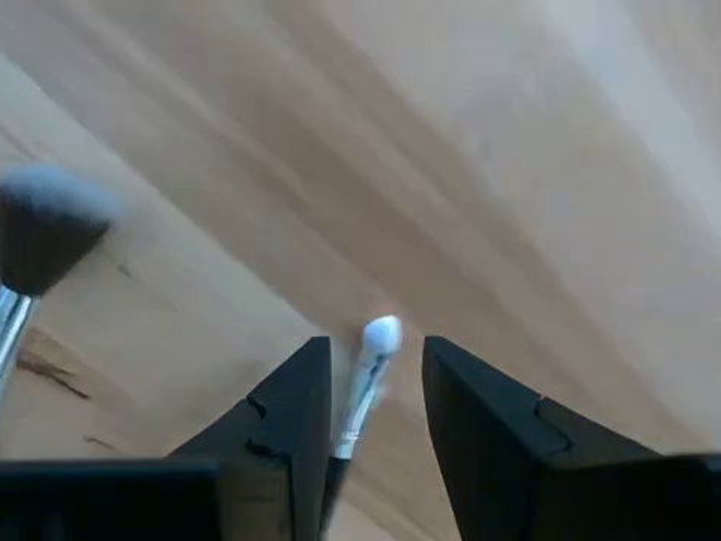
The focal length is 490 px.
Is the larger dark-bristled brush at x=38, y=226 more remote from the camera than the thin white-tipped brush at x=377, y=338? No.
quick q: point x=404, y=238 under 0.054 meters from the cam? No.
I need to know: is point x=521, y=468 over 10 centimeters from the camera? No.
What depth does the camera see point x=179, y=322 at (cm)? It's about 11.7 centimeters away.
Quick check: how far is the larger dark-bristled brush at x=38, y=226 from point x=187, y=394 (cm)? I get 5.2 centimeters.
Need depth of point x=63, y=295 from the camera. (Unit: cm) That's 11.2 centimeters.
